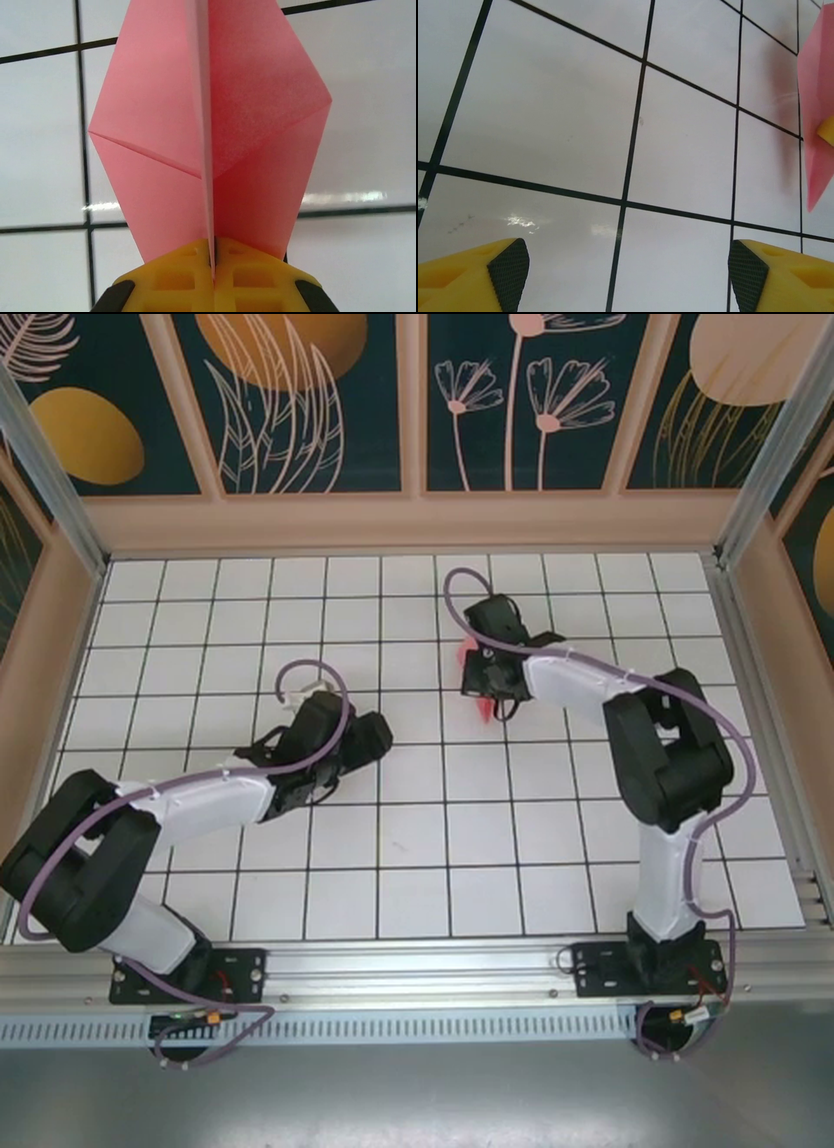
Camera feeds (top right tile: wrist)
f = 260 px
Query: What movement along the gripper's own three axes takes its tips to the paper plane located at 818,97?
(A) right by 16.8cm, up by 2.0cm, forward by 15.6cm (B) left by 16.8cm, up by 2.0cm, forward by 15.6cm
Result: (A) right by 16.8cm, up by 2.0cm, forward by 15.6cm
